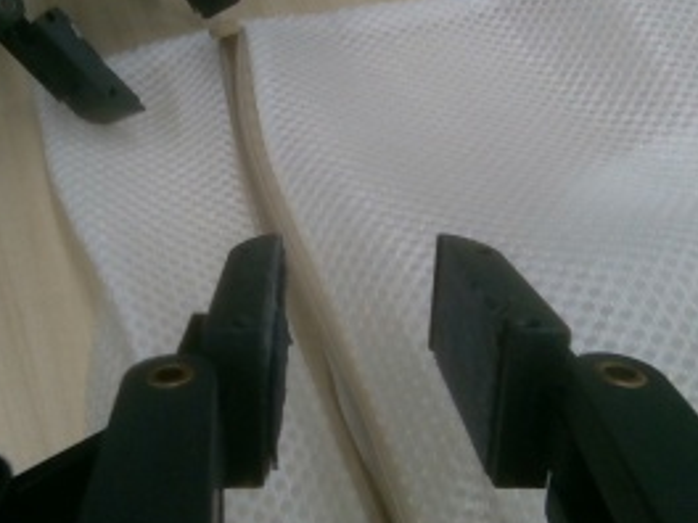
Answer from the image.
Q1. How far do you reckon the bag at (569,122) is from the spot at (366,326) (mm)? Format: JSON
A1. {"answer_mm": 110}

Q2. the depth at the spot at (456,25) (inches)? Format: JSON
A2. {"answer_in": 9.1}

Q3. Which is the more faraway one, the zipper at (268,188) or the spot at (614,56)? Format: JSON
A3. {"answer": "spot at (614,56)"}

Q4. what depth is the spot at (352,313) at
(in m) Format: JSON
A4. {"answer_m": 0.174}

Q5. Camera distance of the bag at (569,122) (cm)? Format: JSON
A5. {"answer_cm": 21.3}

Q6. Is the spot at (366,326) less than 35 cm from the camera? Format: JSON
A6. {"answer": true}

